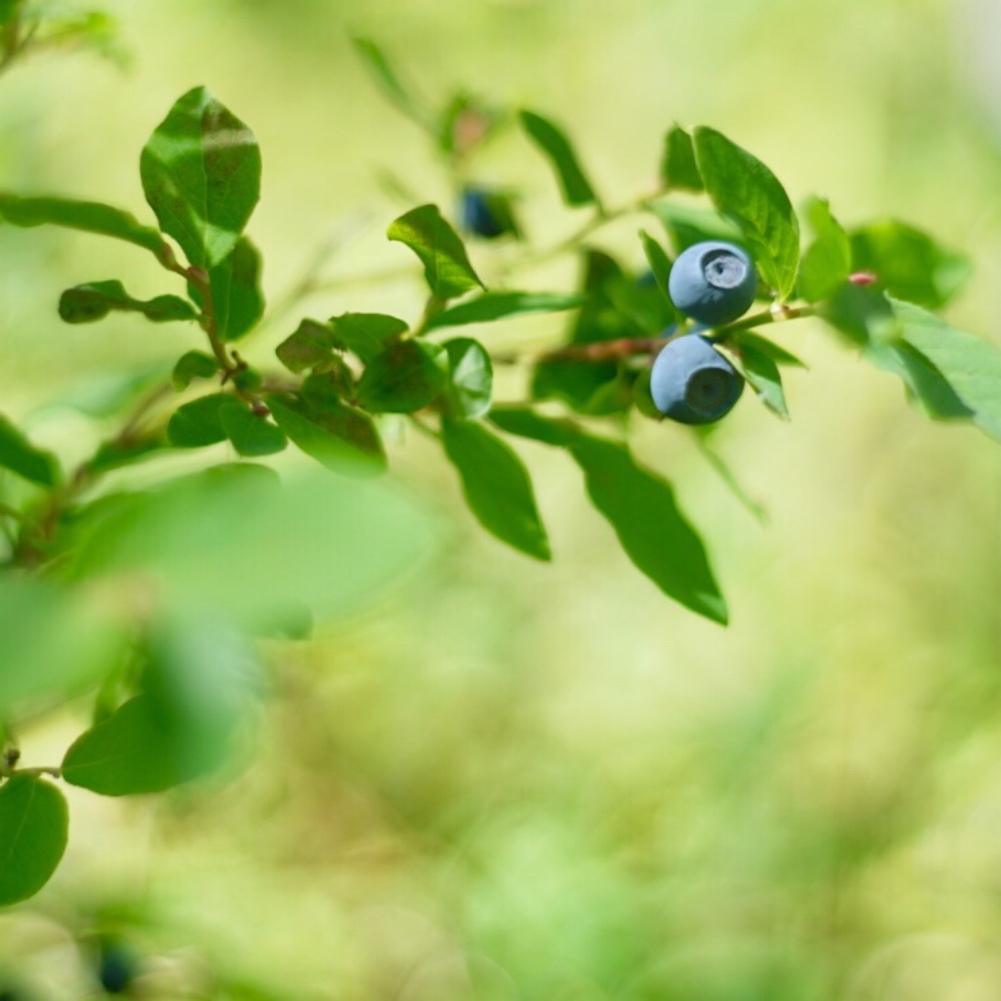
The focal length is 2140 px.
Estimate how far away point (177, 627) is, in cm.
13.4
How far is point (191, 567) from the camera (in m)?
0.14
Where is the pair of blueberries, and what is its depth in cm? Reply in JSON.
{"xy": [693, 353], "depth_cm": 19.8}
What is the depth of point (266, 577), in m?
0.13
